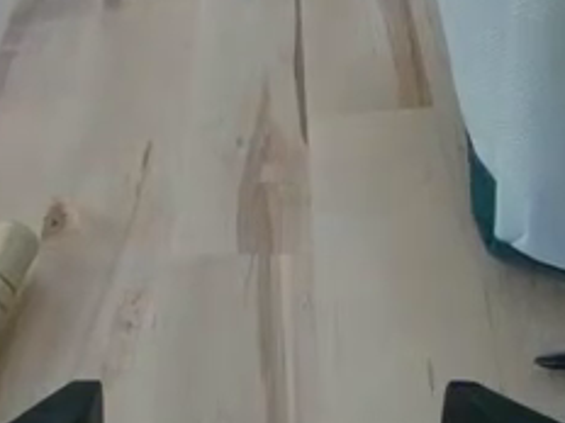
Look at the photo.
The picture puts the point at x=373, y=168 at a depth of 10.3 inches.
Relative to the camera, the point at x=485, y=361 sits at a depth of 8.1 inches.
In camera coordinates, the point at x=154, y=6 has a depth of 13.7 inches.
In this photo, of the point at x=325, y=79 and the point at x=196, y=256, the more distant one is the point at x=325, y=79.
